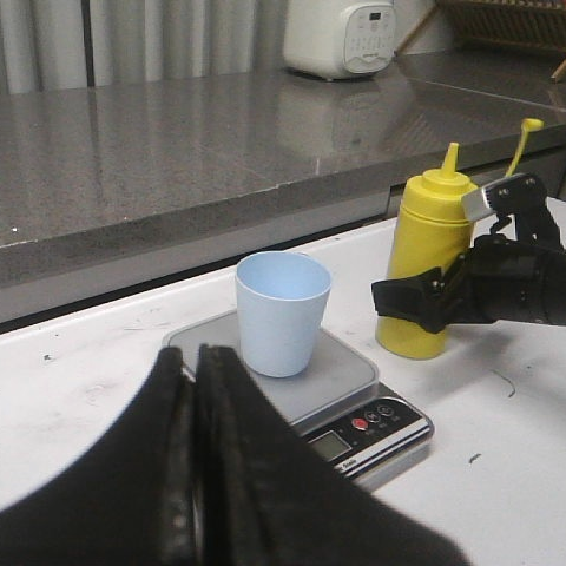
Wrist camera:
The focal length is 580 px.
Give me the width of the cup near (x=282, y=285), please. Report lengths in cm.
6.5cm
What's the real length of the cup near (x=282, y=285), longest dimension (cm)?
10.2cm
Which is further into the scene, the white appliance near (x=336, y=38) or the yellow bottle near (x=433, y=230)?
The white appliance
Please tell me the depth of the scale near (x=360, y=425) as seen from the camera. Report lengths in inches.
17.7in
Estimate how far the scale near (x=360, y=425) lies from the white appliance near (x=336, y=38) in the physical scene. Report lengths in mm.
957mm
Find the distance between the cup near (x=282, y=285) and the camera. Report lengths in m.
0.485m
